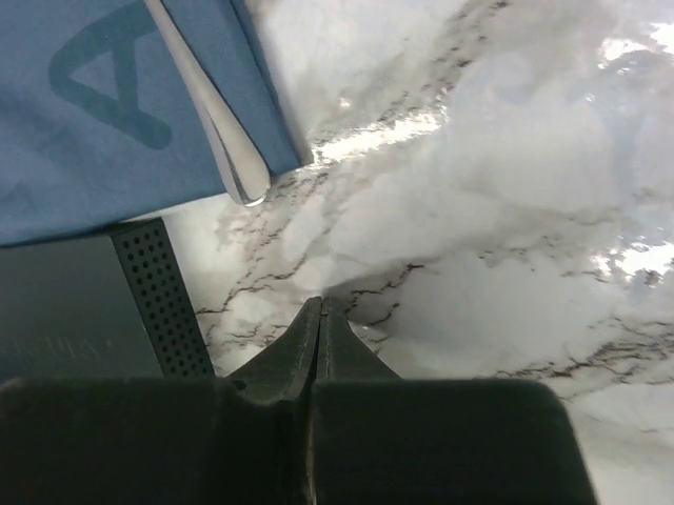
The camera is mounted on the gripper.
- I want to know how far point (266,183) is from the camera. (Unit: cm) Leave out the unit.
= 13.5
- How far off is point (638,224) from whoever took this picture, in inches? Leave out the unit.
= 4.2
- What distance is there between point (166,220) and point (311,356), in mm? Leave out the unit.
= 107
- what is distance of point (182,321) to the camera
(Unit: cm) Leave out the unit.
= 17.3
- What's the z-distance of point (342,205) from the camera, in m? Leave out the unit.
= 0.137
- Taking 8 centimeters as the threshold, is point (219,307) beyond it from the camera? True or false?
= True.
